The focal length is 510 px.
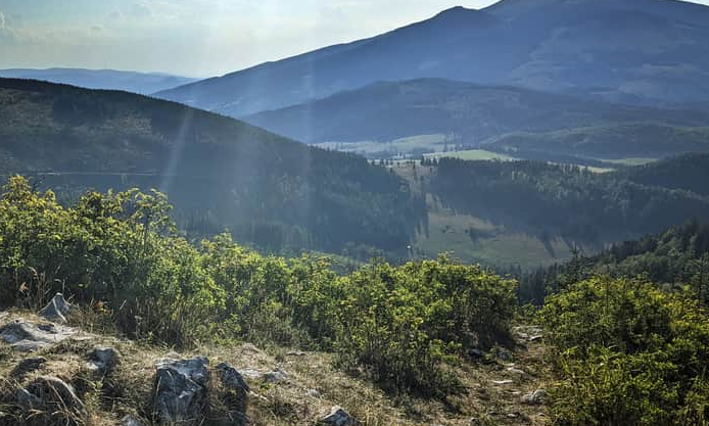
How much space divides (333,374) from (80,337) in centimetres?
422

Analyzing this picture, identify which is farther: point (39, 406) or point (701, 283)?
point (701, 283)

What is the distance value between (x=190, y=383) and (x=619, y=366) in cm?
610

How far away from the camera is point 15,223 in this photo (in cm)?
914

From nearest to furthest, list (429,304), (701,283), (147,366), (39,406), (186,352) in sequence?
(39,406) → (147,366) → (186,352) → (429,304) → (701,283)

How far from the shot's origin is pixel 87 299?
873 cm

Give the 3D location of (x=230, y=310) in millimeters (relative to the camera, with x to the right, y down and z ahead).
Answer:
(-3054, 2387, 12247)

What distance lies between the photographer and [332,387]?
26.7ft

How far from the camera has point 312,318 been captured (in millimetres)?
13177

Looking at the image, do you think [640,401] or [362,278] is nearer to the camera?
[640,401]

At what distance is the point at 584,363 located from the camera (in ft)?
30.4

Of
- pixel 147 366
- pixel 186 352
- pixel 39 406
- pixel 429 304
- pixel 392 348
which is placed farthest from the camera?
pixel 429 304

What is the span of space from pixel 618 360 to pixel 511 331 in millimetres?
6752

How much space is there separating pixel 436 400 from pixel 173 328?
4.63 m

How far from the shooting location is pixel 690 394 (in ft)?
24.9

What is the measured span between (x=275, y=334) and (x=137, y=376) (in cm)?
525

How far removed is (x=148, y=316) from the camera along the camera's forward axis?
27.0ft

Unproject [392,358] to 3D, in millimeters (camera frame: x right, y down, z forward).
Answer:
(704, 2725, 9541)

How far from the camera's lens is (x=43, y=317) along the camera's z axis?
290 inches

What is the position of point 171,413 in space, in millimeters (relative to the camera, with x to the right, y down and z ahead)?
(-2136, 2332, 5756)

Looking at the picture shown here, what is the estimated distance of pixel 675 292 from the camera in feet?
43.7

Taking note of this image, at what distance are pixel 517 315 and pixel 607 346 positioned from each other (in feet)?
16.5
